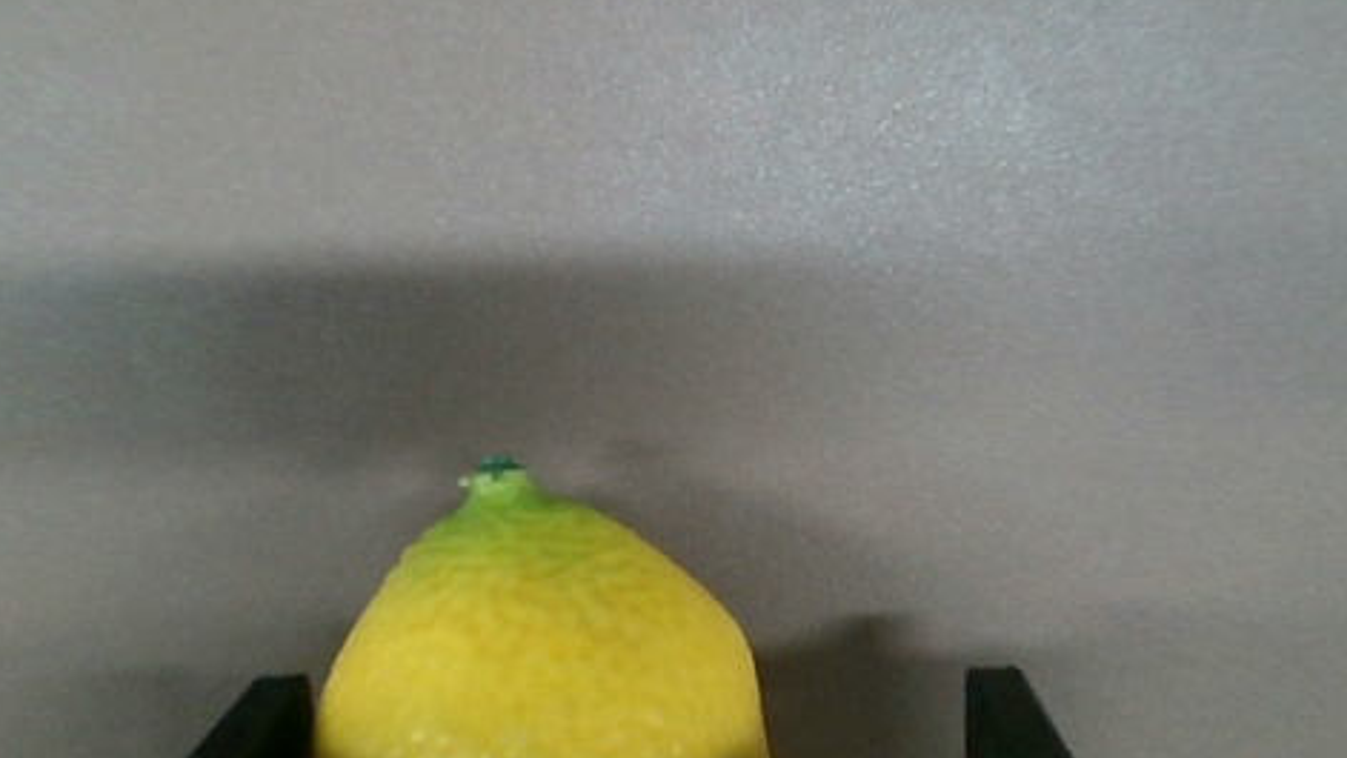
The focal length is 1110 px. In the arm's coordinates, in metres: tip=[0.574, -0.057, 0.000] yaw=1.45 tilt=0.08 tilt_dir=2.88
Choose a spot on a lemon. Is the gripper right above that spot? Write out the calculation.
Lemon: at (559, 739)
Going straight down, the gripper lands at: (643, 687)
Error right in the image ≈ -0.006 m
Error up in the image ≈ 0.011 m (as if seen from straight overhead; perspective puts the point's pixel below the landing spot)
Image right, in the arm's axes = (cos(yaw), sin(yaw)) = (cos(1.45), sin(1.45)) = (0.121, 0.993)
Image up, in the arm's axes = (-sin(yaw), cos(yaw)) = (-0.993, 0.121)
Move = error right * image right + error up * image up = -0.006 * (0.121, 0.993) + 0.011 * (-0.993, 0.121) = (-0.012, -0.005) m
New position = tip + move = (0.574, -0.057) + (-0.012, -0.005) = (0.562, -0.062) m
Distance to move = sqrt((-0.012)^2 + (-0.005)^2) = 0.013 m
Lined up (within 0.02 m)? 0.013 < 0.02, so yes
